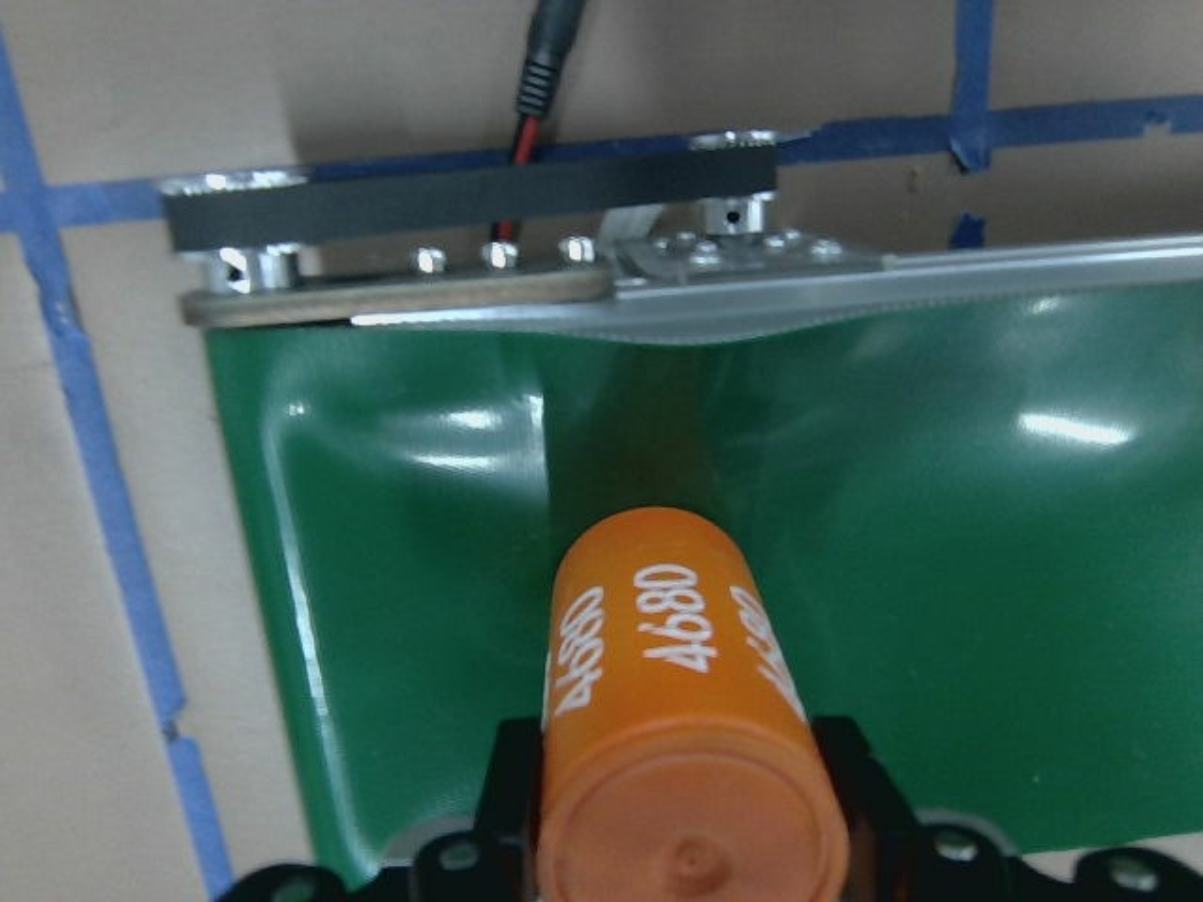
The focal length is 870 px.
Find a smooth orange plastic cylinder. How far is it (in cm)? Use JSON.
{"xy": [687, 790], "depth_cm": 12.3}
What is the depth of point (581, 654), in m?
0.147
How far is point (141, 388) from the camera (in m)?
0.231
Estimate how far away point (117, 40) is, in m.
0.203
